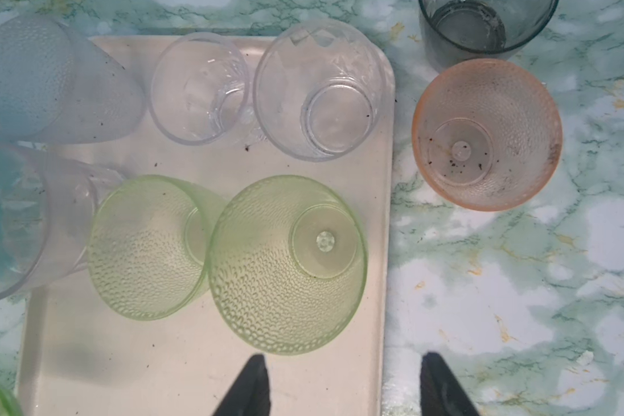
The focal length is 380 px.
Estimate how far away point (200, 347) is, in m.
0.279
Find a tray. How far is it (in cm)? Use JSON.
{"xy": [124, 385], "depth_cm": 28.4}
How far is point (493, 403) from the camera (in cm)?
25.1
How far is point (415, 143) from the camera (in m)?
0.199
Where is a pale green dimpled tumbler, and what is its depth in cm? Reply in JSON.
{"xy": [287, 259], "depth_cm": 18.0}
